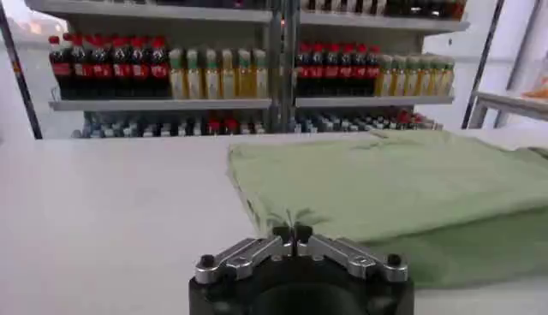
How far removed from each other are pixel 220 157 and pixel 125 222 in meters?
0.206

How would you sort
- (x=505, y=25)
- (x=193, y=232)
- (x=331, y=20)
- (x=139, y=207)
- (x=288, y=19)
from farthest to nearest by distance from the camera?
(x=505, y=25) > (x=331, y=20) > (x=288, y=19) > (x=139, y=207) > (x=193, y=232)

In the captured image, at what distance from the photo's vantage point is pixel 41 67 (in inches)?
50.90

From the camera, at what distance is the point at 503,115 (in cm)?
237.0

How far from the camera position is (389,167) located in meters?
0.450

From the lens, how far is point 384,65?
1.372 m

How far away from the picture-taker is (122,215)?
31.5cm

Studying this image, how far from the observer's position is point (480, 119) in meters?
1.348

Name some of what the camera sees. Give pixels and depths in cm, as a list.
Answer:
- cloth (377, 185): 39.2 cm

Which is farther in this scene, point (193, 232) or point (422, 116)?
point (422, 116)

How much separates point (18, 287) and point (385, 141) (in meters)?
0.562

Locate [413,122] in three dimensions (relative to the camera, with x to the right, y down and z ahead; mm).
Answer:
(742, -206, 1510)

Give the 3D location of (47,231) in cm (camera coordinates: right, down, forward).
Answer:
(-23.0, 7.1, 28.4)

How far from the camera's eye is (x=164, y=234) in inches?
11.37

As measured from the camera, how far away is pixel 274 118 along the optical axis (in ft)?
4.184

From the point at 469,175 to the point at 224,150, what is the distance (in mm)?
400

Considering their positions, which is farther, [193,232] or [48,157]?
[48,157]

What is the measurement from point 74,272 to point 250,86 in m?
1.122
